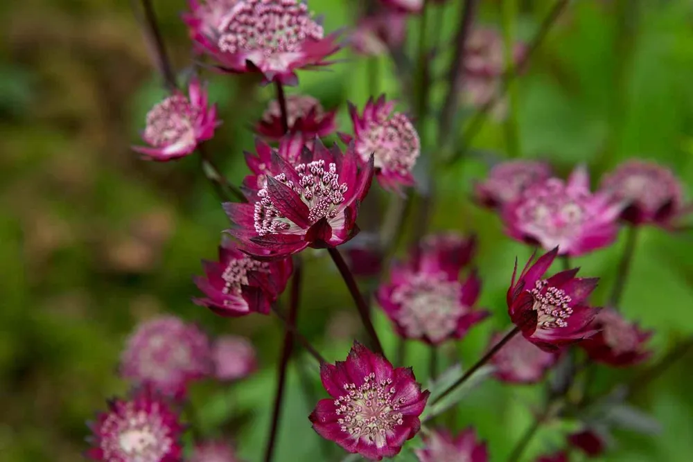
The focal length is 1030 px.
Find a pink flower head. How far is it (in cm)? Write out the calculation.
Position in the image: (303, 203)
Opposite edges: (239, 239), (372, 164)
Span in the image = √((372 - 239)² + (239 - 164)²) = 153 px
Physical span ≈ 2.8 cm
Distance = focal length × physical span / span in the image = 1030 × 2.8 / 153 = 18.8 cm
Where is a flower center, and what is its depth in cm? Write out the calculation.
Position in the image: (310, 192)
Opposite edges: (255, 225), (338, 178)
Span in the image = √((338 - 255)² + (225 - 178)²) = 95 px
Physical span ≈ 1.7 cm
Distance = focal length × physical span / span in the image = 1030 × 1.7 / 95 = 18.4 cm
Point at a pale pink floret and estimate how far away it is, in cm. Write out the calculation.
Position in the image: (563, 215)
Opposite edges: (502, 214), (617, 218)
Span in the image = √((617 - 502)² + (218 - 214)²) = 115 px
Physical span ≈ 2.9 cm
Distance = focal length × physical span / span in the image = 1030 × 2.9 / 115 = 26.0 cm
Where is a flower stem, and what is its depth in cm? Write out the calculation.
Position in the image: (356, 298)
Opposite edges: (332, 247), (384, 357)
Span in the image = √((384 - 332)² + (357 - 247)²) = 122 px
Physical span ≈ 2.3 cm
Distance = focal length × physical span / span in the image = 1030 × 2.3 / 122 = 19.4 cm
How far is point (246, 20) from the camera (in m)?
0.223
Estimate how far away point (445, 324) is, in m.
0.249
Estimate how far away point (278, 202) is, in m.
0.184
